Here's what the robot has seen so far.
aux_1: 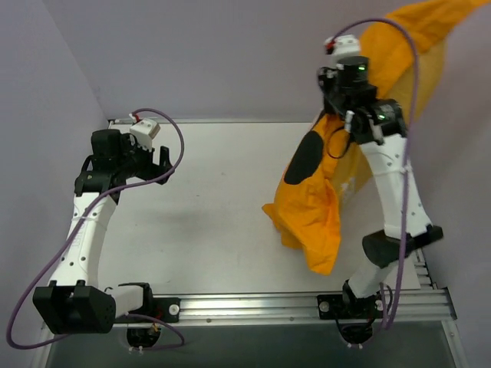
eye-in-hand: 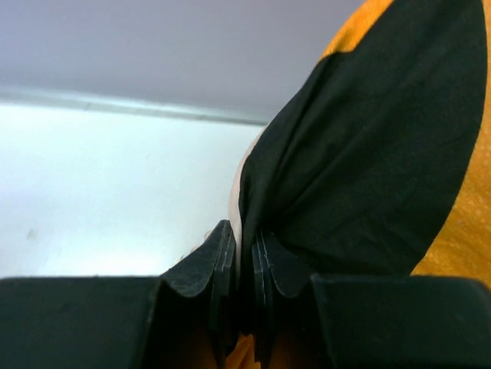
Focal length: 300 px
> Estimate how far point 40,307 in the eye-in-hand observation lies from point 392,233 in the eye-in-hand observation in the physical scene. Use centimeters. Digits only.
19.7
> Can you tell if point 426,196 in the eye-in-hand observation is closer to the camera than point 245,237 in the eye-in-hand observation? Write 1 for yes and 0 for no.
0
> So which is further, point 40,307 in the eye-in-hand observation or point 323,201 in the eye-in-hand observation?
point 323,201 in the eye-in-hand observation
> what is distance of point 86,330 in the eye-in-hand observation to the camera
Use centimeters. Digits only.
3.0
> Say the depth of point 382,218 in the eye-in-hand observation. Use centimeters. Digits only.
19.0
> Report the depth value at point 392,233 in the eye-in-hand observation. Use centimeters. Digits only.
19.0
